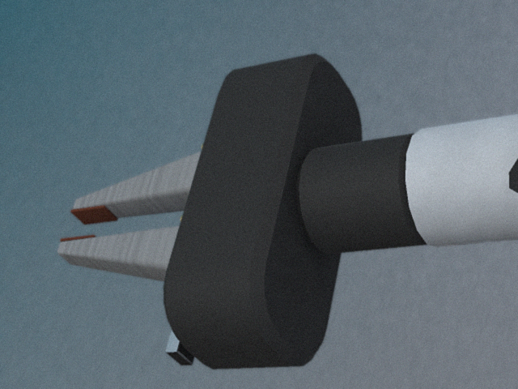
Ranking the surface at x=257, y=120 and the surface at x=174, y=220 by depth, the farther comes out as the surface at x=174, y=220.
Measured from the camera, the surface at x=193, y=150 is 226.0 centimeters away.
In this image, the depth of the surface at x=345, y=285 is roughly 199.9 centimeters.
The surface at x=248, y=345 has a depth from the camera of 37.3 centimeters.
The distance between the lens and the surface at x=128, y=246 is 43.2 centimeters.
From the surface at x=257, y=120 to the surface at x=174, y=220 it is 171.8 centimeters.
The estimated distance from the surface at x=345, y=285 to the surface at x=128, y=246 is 158.9 centimeters.
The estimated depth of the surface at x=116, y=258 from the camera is 43.2 centimeters.
